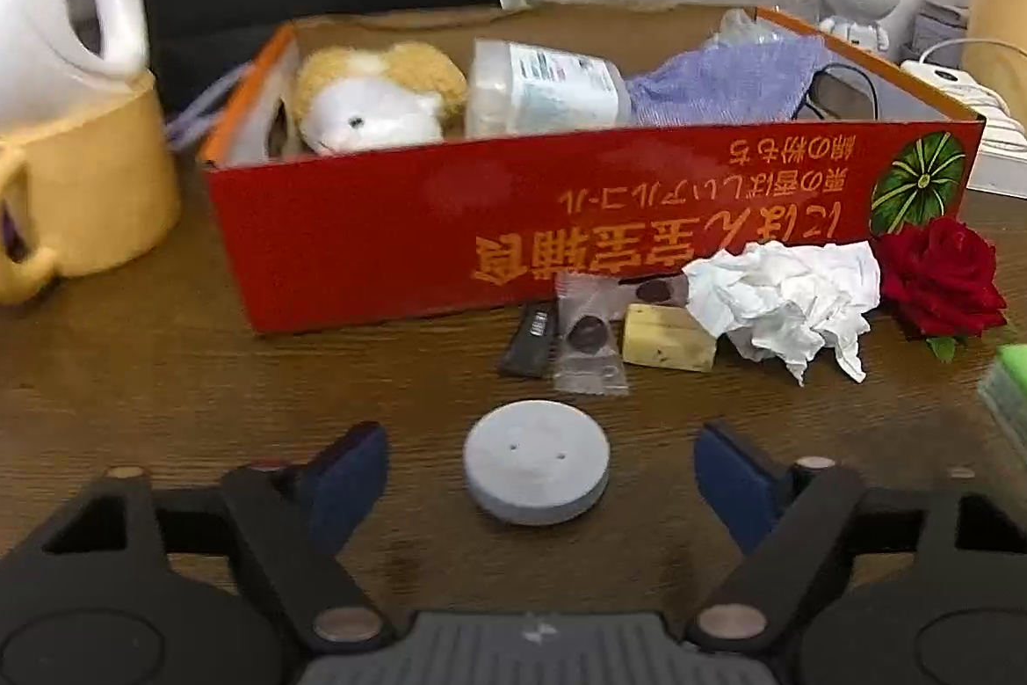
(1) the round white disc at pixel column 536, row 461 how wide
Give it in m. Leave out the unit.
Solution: 0.040
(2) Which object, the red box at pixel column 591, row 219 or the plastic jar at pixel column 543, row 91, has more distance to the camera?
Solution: plastic jar
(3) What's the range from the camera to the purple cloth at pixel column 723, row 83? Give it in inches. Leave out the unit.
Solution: 13.9
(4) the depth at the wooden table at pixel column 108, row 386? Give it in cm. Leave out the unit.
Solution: 20.2
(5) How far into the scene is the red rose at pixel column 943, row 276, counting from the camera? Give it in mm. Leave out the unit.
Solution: 221
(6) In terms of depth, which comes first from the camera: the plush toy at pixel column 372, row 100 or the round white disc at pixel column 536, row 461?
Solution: round white disc
